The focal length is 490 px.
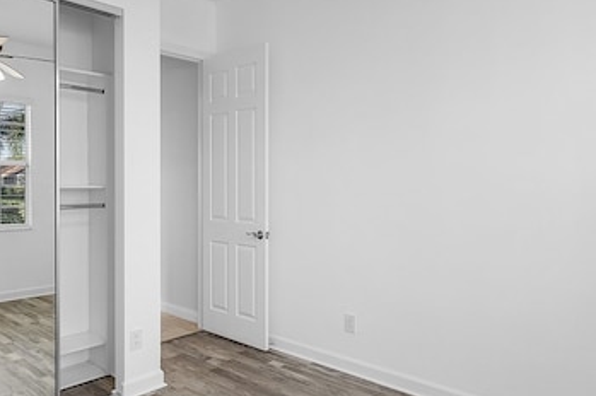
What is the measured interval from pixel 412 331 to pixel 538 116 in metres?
1.52

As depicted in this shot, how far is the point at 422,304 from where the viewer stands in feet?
10.4

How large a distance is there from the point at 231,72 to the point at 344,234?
1.68m

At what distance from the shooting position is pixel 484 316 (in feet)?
9.53

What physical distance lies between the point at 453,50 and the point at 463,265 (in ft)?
4.27

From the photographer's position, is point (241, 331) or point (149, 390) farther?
point (241, 331)

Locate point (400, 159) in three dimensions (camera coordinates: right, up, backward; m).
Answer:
(0.67, 0.26, -3.24)

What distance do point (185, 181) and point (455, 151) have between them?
111 inches

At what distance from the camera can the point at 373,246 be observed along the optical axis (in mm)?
3402

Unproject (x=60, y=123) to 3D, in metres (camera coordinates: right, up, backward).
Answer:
(-1.41, 0.44, -2.86)

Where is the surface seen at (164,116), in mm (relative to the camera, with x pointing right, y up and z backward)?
(-1392, 851, -5044)

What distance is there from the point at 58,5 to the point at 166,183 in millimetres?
2513

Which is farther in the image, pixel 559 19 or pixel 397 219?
pixel 397 219

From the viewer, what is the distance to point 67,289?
2939mm

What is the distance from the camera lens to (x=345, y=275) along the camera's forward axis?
357 cm

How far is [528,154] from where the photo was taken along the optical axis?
271 cm

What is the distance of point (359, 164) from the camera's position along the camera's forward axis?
3.45m

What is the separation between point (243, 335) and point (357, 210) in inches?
58.7

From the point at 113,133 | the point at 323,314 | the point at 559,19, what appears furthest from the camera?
the point at 323,314

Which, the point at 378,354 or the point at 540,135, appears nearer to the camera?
the point at 540,135

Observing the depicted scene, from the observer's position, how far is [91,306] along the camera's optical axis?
10.1 feet

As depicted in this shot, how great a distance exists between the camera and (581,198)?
8.36ft

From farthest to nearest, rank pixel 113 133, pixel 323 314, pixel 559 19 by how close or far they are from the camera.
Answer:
1. pixel 323 314
2. pixel 113 133
3. pixel 559 19
